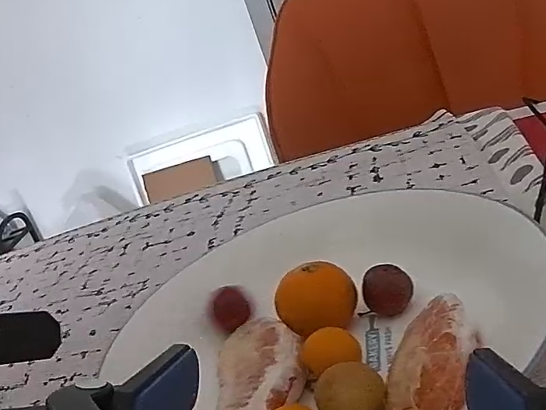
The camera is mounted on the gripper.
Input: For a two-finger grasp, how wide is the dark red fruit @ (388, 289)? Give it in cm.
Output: Approximately 2.5 cm.
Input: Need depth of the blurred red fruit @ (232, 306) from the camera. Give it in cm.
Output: Approximately 28.7 cm.
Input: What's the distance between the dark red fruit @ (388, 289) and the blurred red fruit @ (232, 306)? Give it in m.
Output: Approximately 0.079 m.
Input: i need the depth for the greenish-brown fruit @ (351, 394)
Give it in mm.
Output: Approximately 207 mm.
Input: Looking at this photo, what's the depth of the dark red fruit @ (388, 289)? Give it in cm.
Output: Approximately 26.7 cm.
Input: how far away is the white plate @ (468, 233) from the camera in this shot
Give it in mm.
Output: Approximately 275 mm.
